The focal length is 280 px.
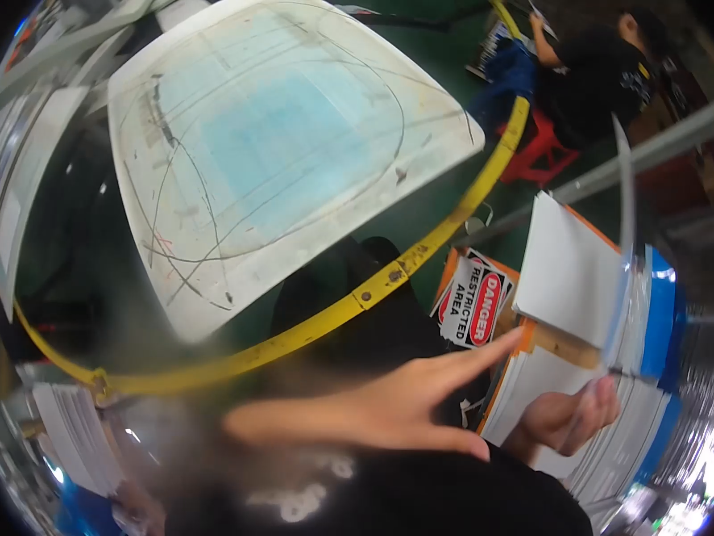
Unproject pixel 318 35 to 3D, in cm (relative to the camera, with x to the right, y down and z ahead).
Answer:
(-8.0, -47.3, 40.3)

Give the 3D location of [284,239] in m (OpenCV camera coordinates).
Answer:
(-0.097, -0.038, 0.358)

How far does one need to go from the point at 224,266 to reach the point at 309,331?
0.213m

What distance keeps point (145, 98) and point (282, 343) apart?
2.051 feet

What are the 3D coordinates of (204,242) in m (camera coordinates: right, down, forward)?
(-0.222, -0.037, 0.352)

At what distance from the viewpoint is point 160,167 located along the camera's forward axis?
36.0 cm

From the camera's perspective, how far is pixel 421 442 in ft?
0.501

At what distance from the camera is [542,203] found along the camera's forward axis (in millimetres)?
463

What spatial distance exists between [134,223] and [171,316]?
0.183 meters

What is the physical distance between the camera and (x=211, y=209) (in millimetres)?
358

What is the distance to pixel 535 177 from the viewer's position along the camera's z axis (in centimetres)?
118.0

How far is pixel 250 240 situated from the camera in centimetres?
35.7

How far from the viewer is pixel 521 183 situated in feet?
4.046

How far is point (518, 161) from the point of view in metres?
1.116

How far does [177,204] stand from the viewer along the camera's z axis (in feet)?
1.173
